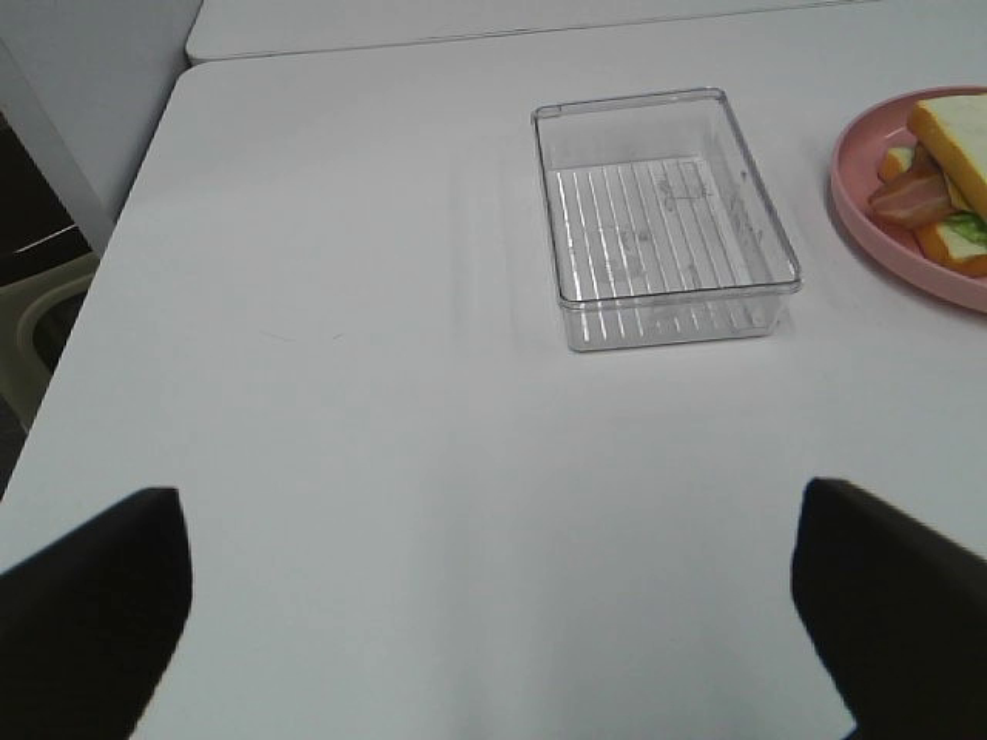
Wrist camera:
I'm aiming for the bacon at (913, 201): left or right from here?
Looks like right.
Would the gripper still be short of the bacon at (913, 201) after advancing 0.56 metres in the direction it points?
No.
